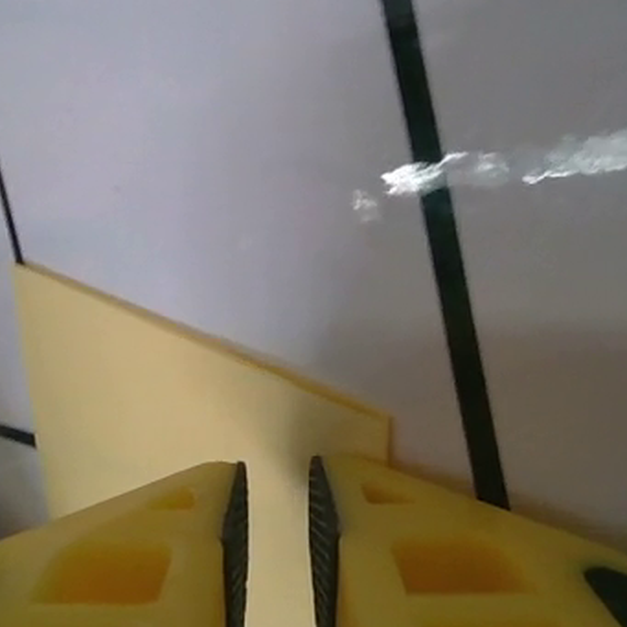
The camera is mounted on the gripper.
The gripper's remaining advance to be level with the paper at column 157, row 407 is 2.9 cm.
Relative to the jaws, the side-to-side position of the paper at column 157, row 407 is 2.0 cm to the left.
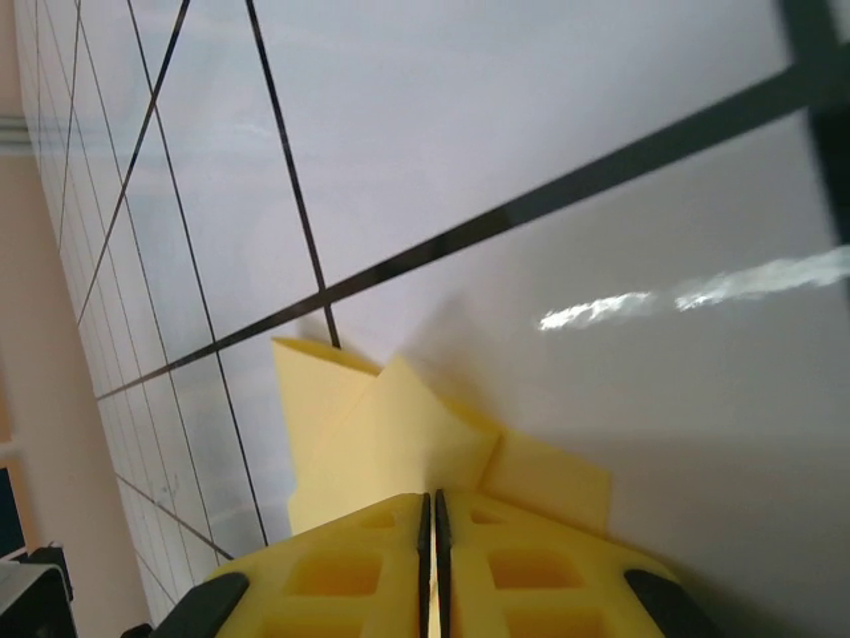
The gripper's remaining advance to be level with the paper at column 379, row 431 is 2.1 cm.
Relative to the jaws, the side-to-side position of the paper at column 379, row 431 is 1.2 cm to the left.
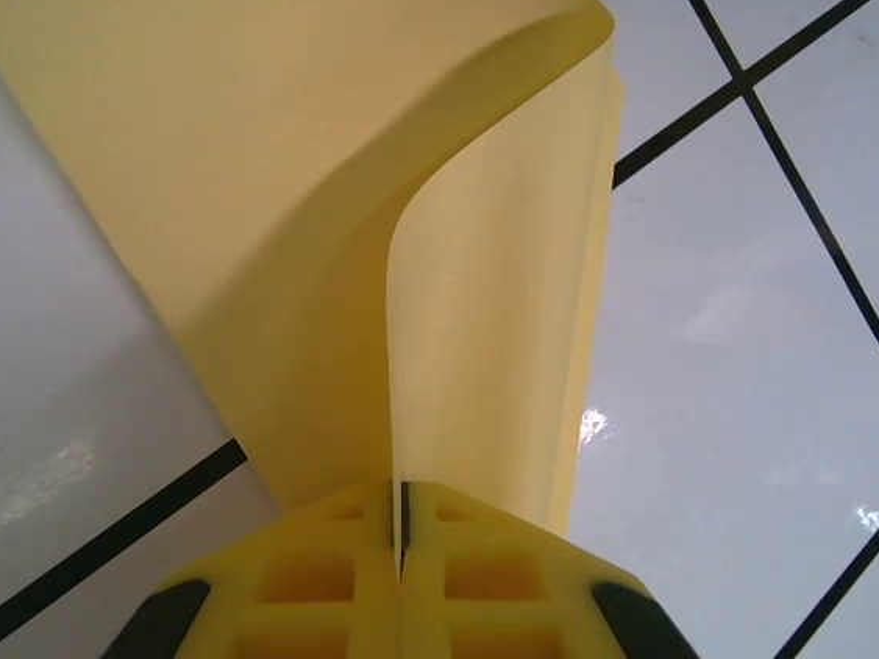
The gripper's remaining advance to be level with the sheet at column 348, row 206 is 2.7 cm.
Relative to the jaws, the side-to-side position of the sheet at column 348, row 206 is 0.9 cm to the left.
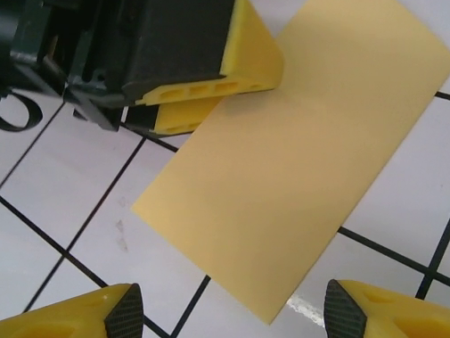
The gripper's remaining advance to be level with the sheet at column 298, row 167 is 10.6 cm.
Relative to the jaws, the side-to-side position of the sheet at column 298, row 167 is 3.7 cm to the right.
